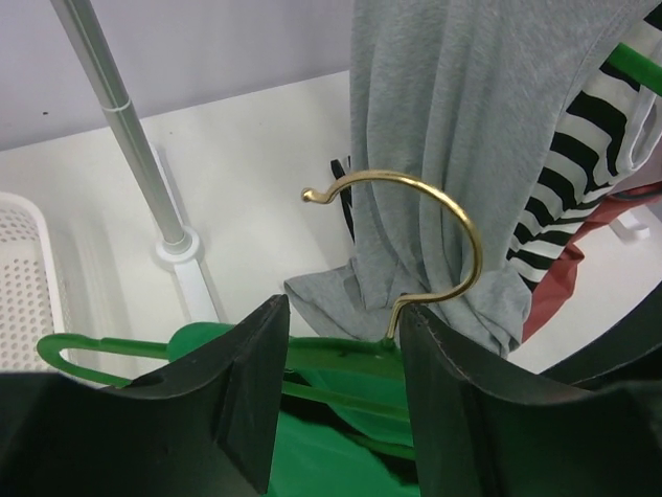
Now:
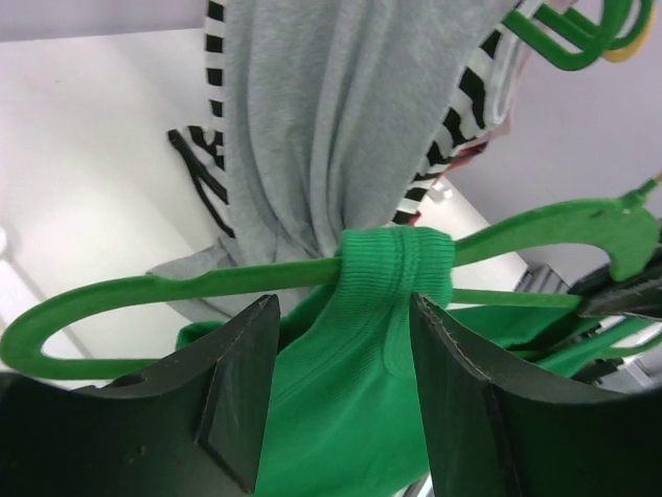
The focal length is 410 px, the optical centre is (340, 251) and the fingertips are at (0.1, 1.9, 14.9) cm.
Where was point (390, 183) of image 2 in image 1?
[491, 230]
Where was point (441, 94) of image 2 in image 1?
[535, 143]
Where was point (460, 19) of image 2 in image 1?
[553, 63]
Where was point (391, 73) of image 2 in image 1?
[492, 119]
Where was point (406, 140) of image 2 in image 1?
[503, 188]
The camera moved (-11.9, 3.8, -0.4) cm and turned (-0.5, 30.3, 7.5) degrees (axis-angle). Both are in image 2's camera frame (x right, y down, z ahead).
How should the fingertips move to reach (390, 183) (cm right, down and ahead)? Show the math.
Match in image 1: (491, 230)
Lens distortion: small
With the camera's turn undone = (491, 230) rotated by (0.5, -30.3, -7.5) degrees = (264, 223)
Parallax in x = 264 - 390 = -126 px
Pixels from centre = 264 - 340 = -76 px
Depth = (focal length · move right - pixels from centre · move ahead) / parallax = (410 · (-11.9) - (-76) · (-0.4)) / (-126) = (-4879 - 30.4) / (-126) = -4909.4 / (-126) = 39.0 cm
Right of the camera = (x - centre x) · depth / focal length = (390 - 340) · 39.0 / 410 = 4.8 cm
Down from the camera = (y - centre y) · depth / focal length = (183 - 251) · 39.0 / 410 = -6.5 cm
From the fingertips = (right, down, depth) - fingertips = (4.8, -6.5, 39.0) - (0.1, 1.9, 14.9) = (4.7, -8.4, 24.1) cm
Between the fingers? no
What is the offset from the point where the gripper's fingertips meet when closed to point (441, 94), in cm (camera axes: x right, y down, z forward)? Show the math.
Match in image 1: (535, 143)
Lens distortion: small
With the camera's turn undone = (535, 143) rotated by (0.5, -30.3, -7.5) degrees = (292, 140)
Parallax in x = 292 - 441 = -149 px
Pixels from centre = 292 - 340 = -48 px
Depth = (focal length · move right - pixels from centre · move ahead) / parallax = (410 · (-11.9) - (-48) · (-0.4)) / (-149) = (-4879 - 19.2) / (-149) = -4898.2 / (-149) = 32.9 cm
Right of the camera = (x - centre x) · depth / focal length = (441 - 340) · 32.9 / 410 = 8.1 cm
Down from the camera = (y - centre y) · depth / focal length = (94 - 251) · 32.9 / 410 = -12.6 cm
From the fingertips = (right, down, depth) - fingertips = (8.1, -12.6, 32.9) - (0.1, 1.9, 14.9) = (8.0, -14.5, 18.0) cm
Between the fingers? no
